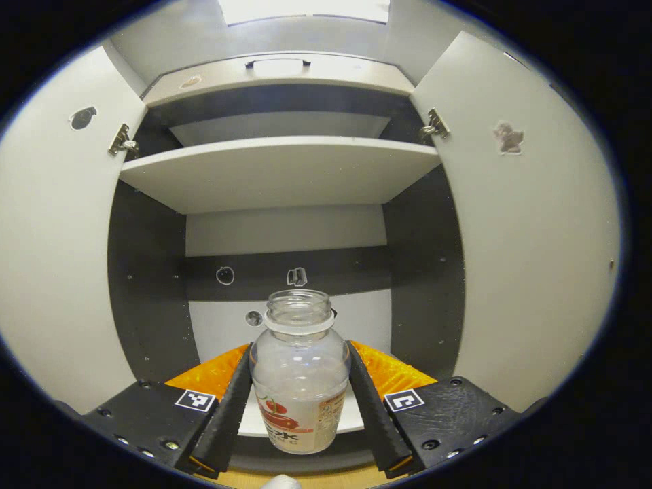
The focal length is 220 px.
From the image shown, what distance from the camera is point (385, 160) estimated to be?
0.295 meters

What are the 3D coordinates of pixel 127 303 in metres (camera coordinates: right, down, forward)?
(-0.284, 0.097, 0.207)

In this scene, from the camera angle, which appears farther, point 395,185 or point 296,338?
point 395,185

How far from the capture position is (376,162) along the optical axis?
30.3cm

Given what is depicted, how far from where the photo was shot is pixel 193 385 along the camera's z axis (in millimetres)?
70

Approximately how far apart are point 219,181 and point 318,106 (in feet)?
0.779

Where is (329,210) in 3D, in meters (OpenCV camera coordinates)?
(0.008, -0.093, 0.522)

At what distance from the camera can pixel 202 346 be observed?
16.59 inches

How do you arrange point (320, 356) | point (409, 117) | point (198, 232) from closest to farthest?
point (320, 356), point (409, 117), point (198, 232)

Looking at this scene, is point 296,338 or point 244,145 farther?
point 244,145

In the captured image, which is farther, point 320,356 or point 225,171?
point 225,171

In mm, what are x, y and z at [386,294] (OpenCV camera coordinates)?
(153, 140, 523)

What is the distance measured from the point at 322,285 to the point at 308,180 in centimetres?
27.1

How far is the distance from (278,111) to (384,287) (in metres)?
0.501

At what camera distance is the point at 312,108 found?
1.098ft

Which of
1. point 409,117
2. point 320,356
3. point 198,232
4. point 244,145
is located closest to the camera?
point 320,356

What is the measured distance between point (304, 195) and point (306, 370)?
0.392 metres

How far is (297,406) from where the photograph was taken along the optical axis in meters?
0.087

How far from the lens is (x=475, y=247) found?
228 mm

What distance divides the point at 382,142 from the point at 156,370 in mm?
533

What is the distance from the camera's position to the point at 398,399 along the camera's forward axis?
0.207 feet

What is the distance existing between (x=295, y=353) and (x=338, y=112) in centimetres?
43.8

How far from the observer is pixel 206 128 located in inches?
13.15
